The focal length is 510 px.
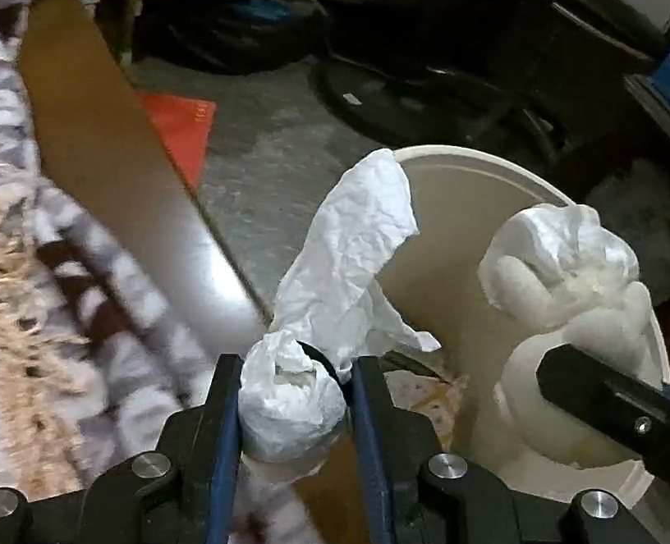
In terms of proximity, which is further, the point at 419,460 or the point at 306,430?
the point at 306,430

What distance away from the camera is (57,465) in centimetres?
14.3

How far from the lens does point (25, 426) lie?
148mm

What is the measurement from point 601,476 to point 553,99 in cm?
115.3

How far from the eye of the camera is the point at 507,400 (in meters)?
0.162

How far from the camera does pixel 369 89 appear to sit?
114.2cm

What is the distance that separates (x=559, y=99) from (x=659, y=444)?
1273 millimetres

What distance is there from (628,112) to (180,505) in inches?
39.14

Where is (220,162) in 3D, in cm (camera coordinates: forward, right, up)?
(90.8, -21.1, 20.2)

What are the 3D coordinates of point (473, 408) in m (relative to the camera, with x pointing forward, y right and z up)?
(0.489, 0.141, -0.138)

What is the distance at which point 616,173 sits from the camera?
0.900 metres

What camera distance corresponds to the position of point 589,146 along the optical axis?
90.0 cm

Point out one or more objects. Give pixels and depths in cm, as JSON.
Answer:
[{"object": "crumpled white tissue wad", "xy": [292, 413], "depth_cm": 10.4}]

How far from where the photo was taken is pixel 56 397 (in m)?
0.158

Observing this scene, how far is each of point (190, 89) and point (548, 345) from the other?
1005mm

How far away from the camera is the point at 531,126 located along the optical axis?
1.208 metres

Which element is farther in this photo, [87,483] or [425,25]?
[425,25]

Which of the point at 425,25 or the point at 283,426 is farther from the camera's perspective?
the point at 425,25
